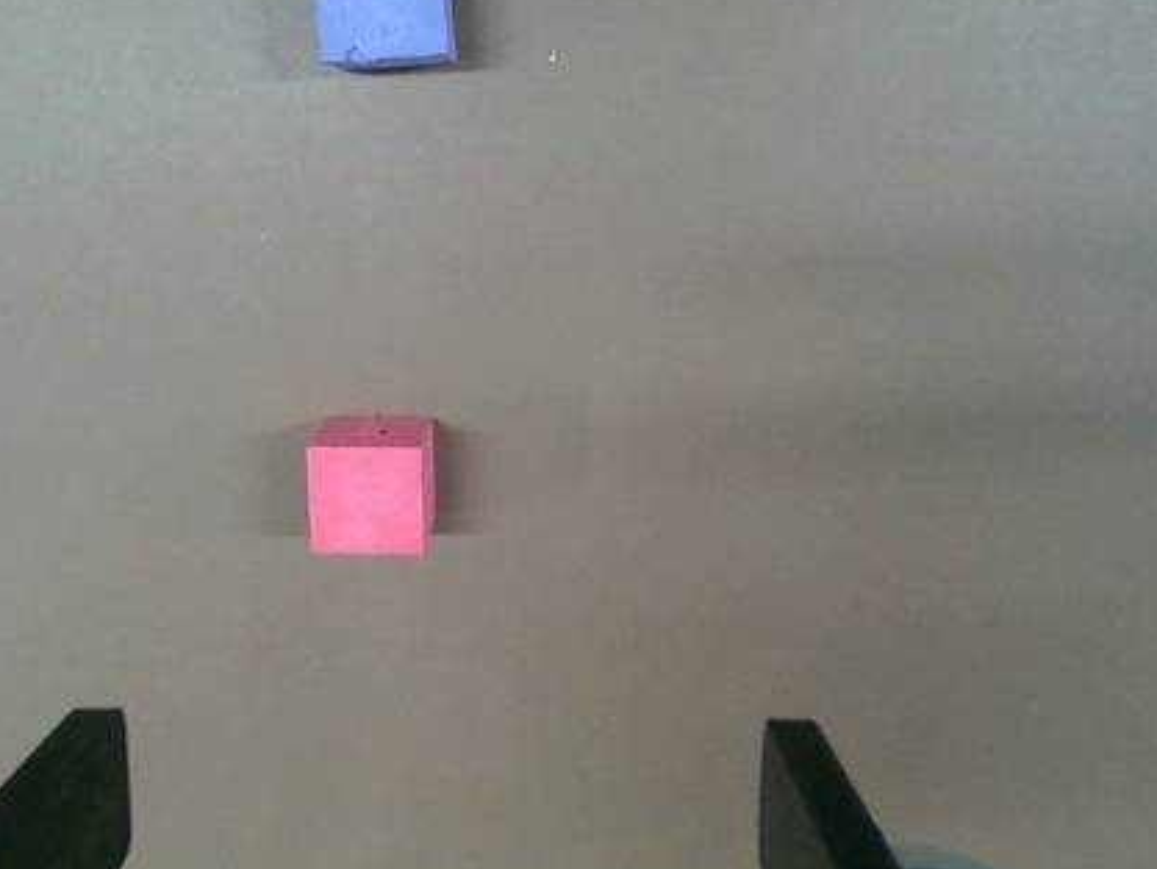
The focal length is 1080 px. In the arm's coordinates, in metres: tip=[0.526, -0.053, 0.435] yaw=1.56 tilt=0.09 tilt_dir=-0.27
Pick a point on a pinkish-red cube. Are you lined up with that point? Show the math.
Pinkish-red cube: at (373, 465)
Going straight down, the gripper lands at: (513, 348)
Offset right in the picture ≈ -0.071 m
Offset up in the picture ≈ -0.050 m
Picture right, in the arm's axes = (cos(yaw), sin(yaw)) = (cos(1.56), sin(1.56)) = (0.011, 1.000)
Picture up, in the arm's axes = (-sin(yaw), cos(yaw)) = (-1.000, 0.011)
Move = offset right × picture right + offset up × picture up = -0.071 × (0.011, 1.000) + (-0.050) × (-1.000, 0.011) = (0.049, -0.072) m
New position = tip + move = (0.526, -0.053) + (0.049, -0.072) = (0.575, -0.125) m
Length of the move = √(0.049² + (-0.072)²) = 0.087 m
Lined up (within 0.02 m)? 0.087 ≥ 0.02, so no
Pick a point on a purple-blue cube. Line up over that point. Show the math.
Purple-blue cube: at (384, 12)
Going straight down, the gripper lands at: (513, 348)
Offset right in the picture ≈ -0.055 m
Offset up in the picture ≈ 0.170 m
Picture right, in the arm's axes = (cos(yaw), sin(yaw)) = (cos(1.56), sin(1.56)) = (0.011, 1.000)
Picture up, in the arm's axes = (-sin(yaw), cos(yaw)) = (-1.000, 0.011)
Move = offset right × picture right + offset up × picture up = -0.055 × (0.011, 1.000) + 0.170 × (-1.000, 0.011) = (-0.171, -0.053) m
New position = tip + move = (0.526, -0.053) + (-0.171, -0.053) = (0.355, -0.106) m
Length of the move = √((-0.171)² + (-0.053)²) = 0.179 m
Already lined up (within 0.02 m)? 0.179 ≥ 0.02, so no
